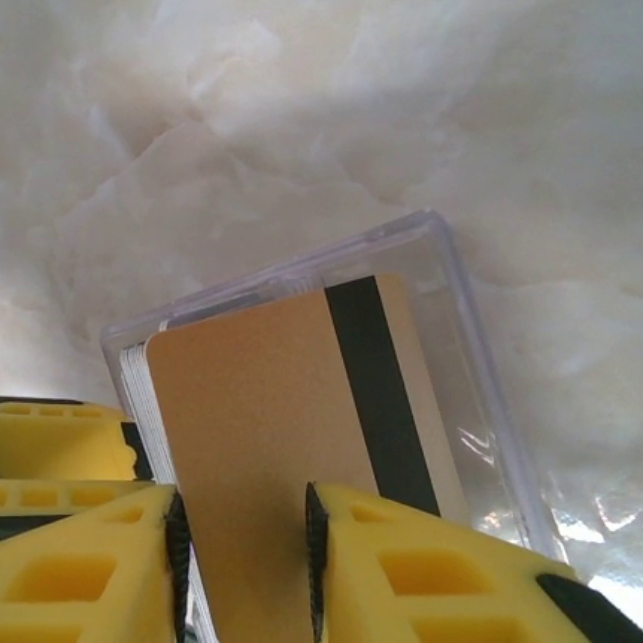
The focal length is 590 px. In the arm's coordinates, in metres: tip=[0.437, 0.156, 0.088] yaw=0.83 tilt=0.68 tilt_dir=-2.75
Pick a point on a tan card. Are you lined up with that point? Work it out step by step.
Tan card: at (260, 433)
Going straight down, the gripper lands at: (248, 513)
Gap right in the picture ≈ 0.001 m
Gap up in the picture ≈ 0.013 m
Picture right, in the arm's axes = (cos(yaw), sin(yaw)) = (cos(0.83), sin(0.83)) = (0.675, 0.738)
Picture up, in the arm's axes = (-sin(yaw), cos(yaw)) = (-0.738, 0.675)
Move = gap right × picture right + gap up × picture up = 0.001 × (0.675, 0.738) + 0.013 × (-0.738, 0.675) = (-0.009, 0.010) m
Target = tip + move = (0.437, 0.156) + (-0.009, 0.010) = (0.428, 0.166) m
Distance to move = √((-0.009)² + 0.010²) = 0.013 m
Lined up (within 0.02 m)? 0.013 < 0.02, so yes
